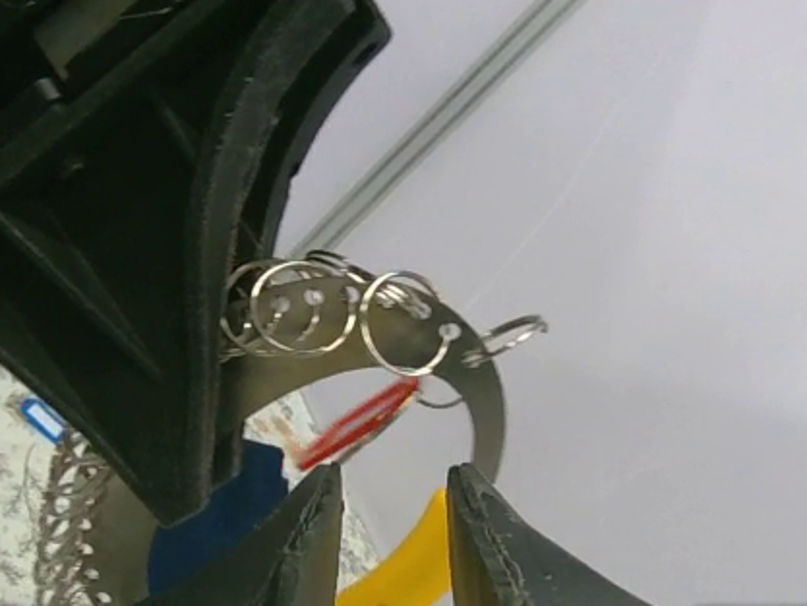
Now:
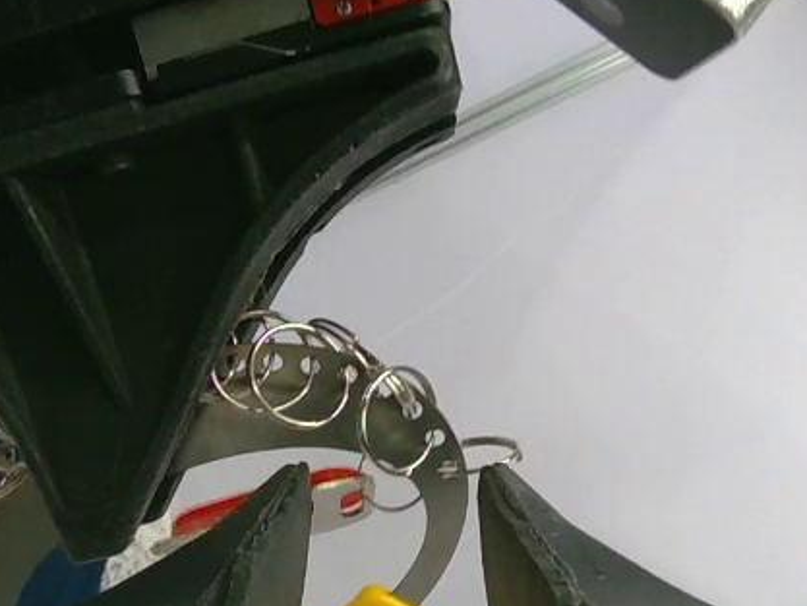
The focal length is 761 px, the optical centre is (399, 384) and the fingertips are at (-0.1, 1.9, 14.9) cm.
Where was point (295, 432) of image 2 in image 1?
[318, 361]
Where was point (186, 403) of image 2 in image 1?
[203, 361]
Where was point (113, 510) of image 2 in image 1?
[179, 473]
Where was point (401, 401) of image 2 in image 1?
[406, 306]
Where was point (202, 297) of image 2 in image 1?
[180, 260]
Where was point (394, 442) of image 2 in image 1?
[416, 344]
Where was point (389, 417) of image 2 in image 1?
[404, 323]
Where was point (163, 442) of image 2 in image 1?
[197, 400]
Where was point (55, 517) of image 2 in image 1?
[134, 491]
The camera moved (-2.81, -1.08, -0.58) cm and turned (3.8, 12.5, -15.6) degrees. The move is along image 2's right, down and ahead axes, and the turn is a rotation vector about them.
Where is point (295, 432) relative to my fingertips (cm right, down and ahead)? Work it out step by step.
Match in image 1: (318, 361)
Lens distortion: small
With the camera's turn undone = (318, 361) rotated by (-3.8, -12.5, 15.6) degrees = (148, 366)
Shift in x = 148 − 295 = -147 px
Pixels from centre = 148 − 399 = -251 px
Depth = (focal length × move right − pixels from centre × move ahead) / shift = (761 × (-2.81) − (-251) × (-0.58)) / (-147) = (-2138.41 − 145.58) / (-147) = -2283.99 / (-147) = 15.5 cm
Right of the camera = (x − centre x) × depth / focal length = (295 − 399) × 15.5 / 761 = -2.1 cm
Down from the camera = (y − centre y) × depth / focal length = (432 − 384) × 15.5 / 761 = 1.0 cm
Offset = (right, down, depth) − fingertips = (-2.1, 1.0, 15.5) − (-0.1, 1.9, 14.9) = (-2.0, -0.9, 0.6) cm
Would closing now pinch that exact spot? maybe
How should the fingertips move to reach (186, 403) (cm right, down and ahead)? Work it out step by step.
Match in image 1: (203, 361)
Lens distortion: small
With the camera's turn undone = (203, 361) rotated by (-3.8, -12.5, 15.6) degrees = (23, 331)
Shift in x = 23 − 186 = -163 px
Pixels from centre = 23 − 399 = -376 px
Depth = (focal length × move right − pixels from centre × move ahead) / shift = (761 × (-2.81) − (-376) × (-0.58)) / (-163) = (-2138.41 − 218.08) / (-163) = -2356.49 / (-163) = 14.5 cm
Right of the camera = (x − centre x) × depth / focal length = (186 − 399) × 14.5 / 761 = -4.1 cm
Down from the camera = (y − centre y) × depth / focal length = (403 − 384) × 14.5 / 761 = 0.4 cm
Offset = (right, down, depth) − fingertips = (-4.1, 0.4, 14.5) − (-0.1, 1.9, 14.9) = (-4.0, -1.5, -0.4) cm
Would closing now pinch that exact spot? maybe
